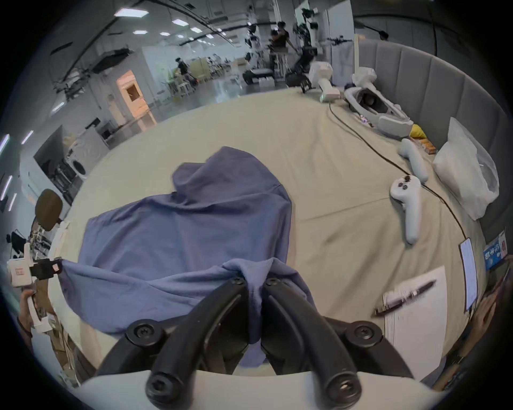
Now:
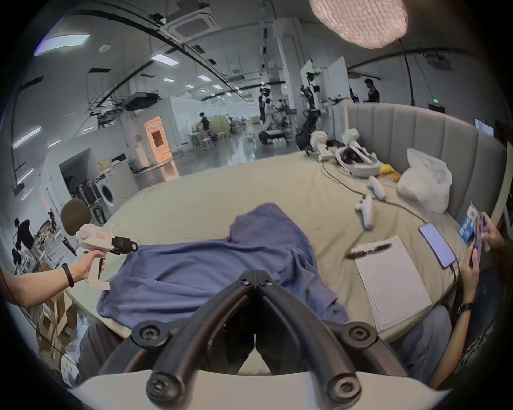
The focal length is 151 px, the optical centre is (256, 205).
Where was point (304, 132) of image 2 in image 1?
[296, 71]
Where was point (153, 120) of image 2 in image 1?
[125, 75]
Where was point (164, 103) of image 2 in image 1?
[136, 55]
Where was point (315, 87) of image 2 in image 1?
[312, 24]
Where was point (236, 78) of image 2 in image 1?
[218, 19]
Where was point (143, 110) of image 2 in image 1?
[113, 68]
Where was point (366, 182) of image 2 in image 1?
[396, 144]
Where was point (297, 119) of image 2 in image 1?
[288, 58]
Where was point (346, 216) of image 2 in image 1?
[378, 206]
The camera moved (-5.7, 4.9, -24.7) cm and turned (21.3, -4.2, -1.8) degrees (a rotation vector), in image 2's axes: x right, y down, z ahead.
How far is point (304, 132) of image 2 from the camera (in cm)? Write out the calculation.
Match in image 1: (296, 71)
Lens distortion: too large to triangulate
Estimated depth ≈ 247.1 cm
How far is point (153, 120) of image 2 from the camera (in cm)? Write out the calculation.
Match in image 1: (125, 75)
Lens distortion: too large to triangulate
Estimated depth ≈ 534.9 cm
